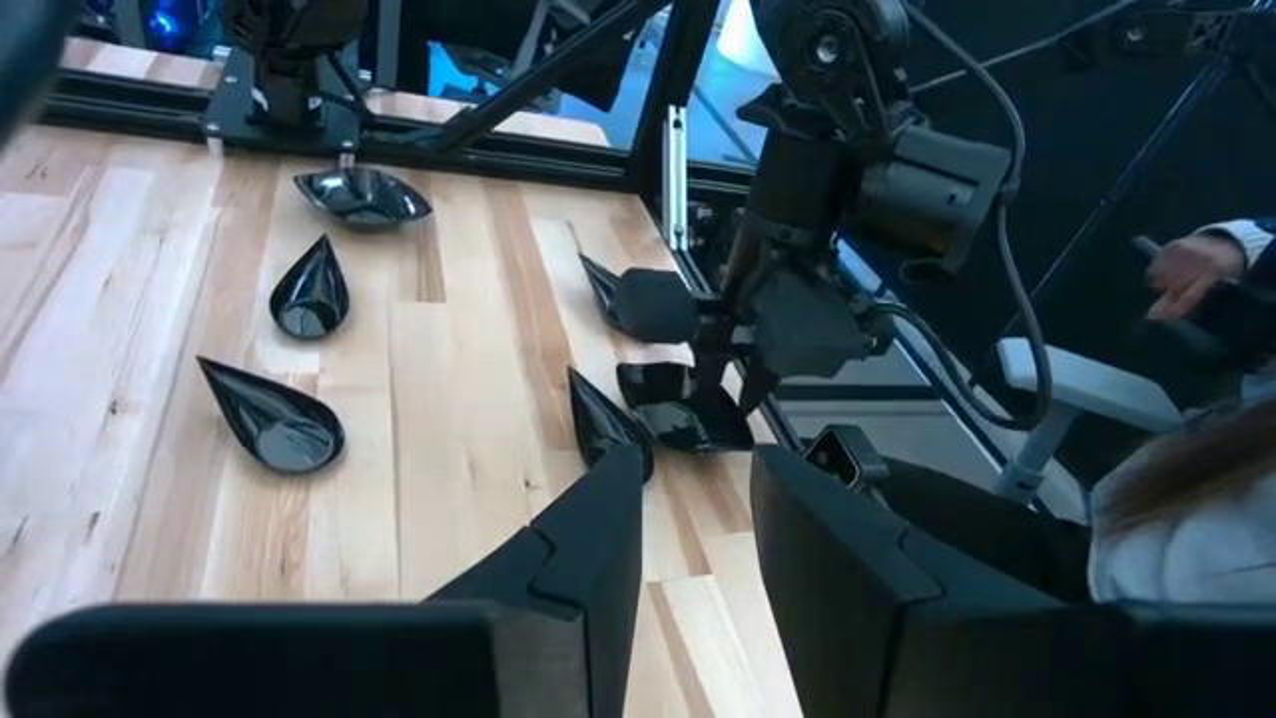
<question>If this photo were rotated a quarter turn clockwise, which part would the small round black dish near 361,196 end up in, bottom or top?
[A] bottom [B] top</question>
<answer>[B] top</answer>
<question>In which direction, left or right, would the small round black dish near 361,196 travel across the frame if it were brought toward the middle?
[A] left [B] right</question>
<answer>[B] right</answer>
